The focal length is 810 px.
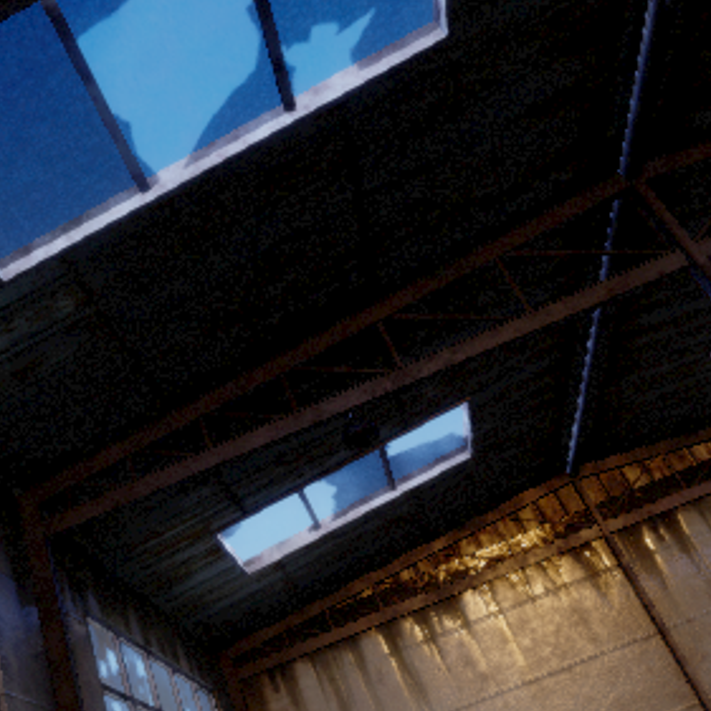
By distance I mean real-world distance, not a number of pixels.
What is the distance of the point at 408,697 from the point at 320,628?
2.21 meters

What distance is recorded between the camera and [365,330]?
31.7 feet

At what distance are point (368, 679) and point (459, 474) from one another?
14.7 feet

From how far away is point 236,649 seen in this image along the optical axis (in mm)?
15627

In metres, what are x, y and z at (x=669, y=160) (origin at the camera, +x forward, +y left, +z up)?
(10.27, -3.50, 2.10)

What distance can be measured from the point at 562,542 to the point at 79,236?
39.3 ft

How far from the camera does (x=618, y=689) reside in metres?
14.5

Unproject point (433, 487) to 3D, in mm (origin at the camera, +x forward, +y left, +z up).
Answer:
(14448, -1339, -2418)

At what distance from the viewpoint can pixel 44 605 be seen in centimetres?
826

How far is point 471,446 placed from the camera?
45.4ft

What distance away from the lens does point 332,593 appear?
16.0m

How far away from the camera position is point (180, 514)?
11.1 meters

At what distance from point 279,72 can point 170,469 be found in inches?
169

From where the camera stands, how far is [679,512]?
16.2 m

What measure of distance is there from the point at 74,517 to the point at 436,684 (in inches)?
351

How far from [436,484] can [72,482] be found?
718cm

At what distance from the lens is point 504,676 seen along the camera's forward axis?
14.8 m

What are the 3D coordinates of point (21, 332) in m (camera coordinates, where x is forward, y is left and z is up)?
(7.47, 3.18, 0.19)
